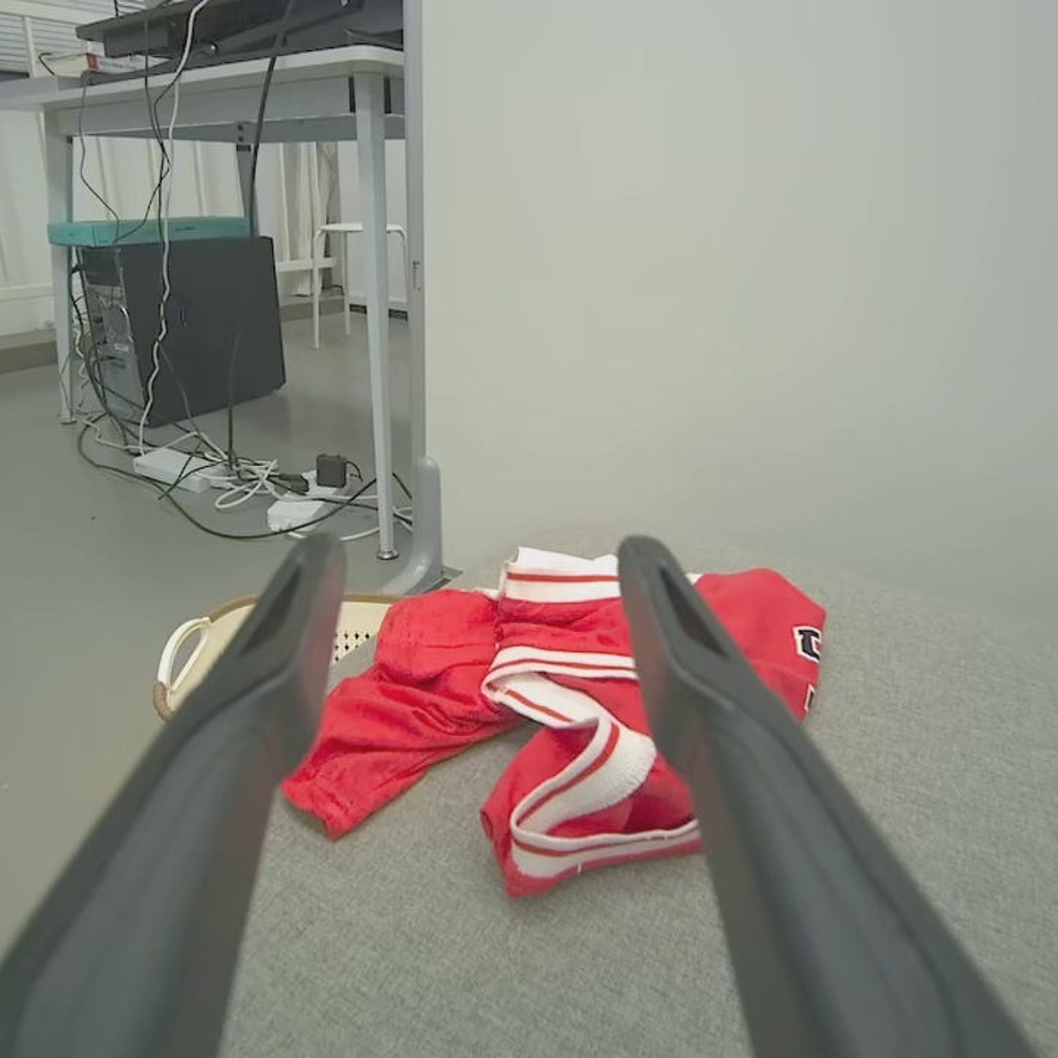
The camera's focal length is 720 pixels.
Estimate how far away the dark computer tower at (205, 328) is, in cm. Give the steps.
Real size ≈ 50.5 cm
Edges: (87, 338), (279, 323)
Size in pixels = √((279 − 87)² + (338 − 323)²) = 193 px
Distance from the camera = focal length × real size / size in pixels = 720 × 50.5 / 193 = 188.4 cm
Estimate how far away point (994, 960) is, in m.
0.222
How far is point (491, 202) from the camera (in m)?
0.830
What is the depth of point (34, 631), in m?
1.078
